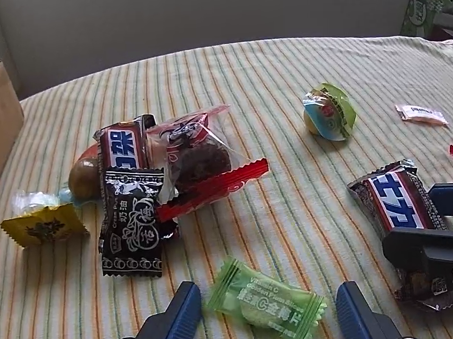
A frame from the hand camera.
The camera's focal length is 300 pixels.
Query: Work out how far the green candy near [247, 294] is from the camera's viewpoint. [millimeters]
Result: Approximately 116 mm
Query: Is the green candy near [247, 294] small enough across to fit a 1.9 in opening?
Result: Yes
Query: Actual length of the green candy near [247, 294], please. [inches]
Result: Approximately 1.8 in
